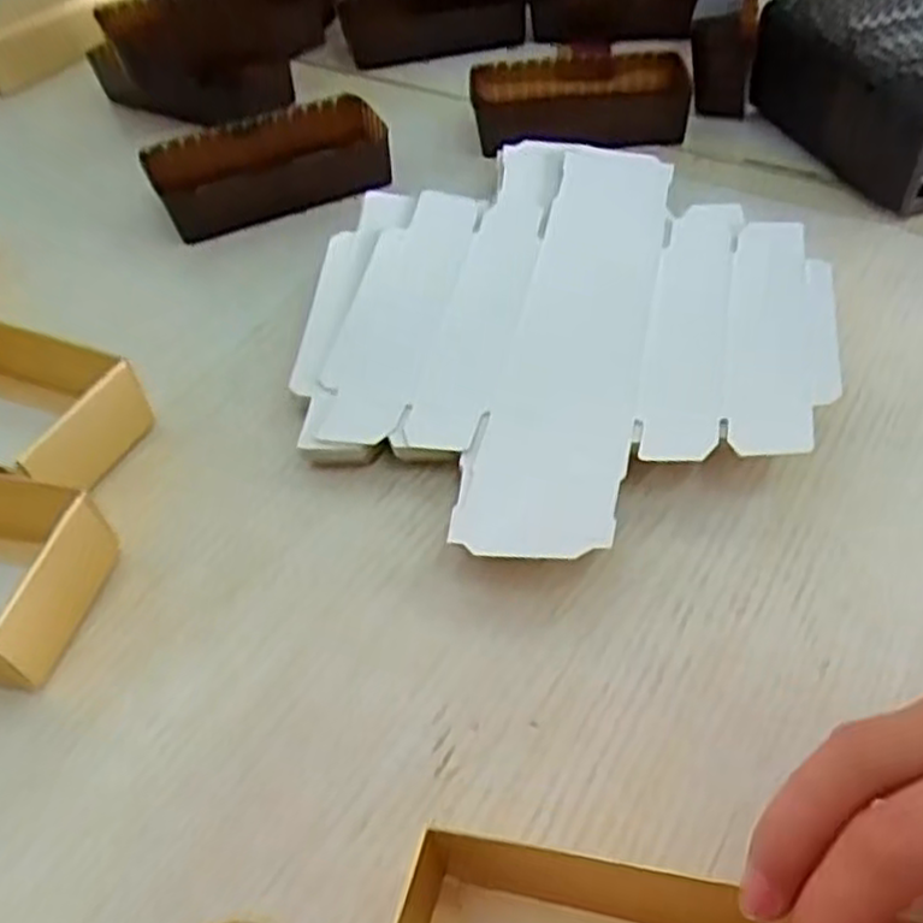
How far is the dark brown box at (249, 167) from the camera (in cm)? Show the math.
Endpoints: (158, 198), (388, 128)
Actual span ≈ 12.2 cm
Span in the image = √((388 - 158)² + (198 - 128)²) = 240 px
Focal length ≈ 860 px
Depth = focal length · actual span / span in the image = 860 · 12.2 / 240 = 43.7 cm
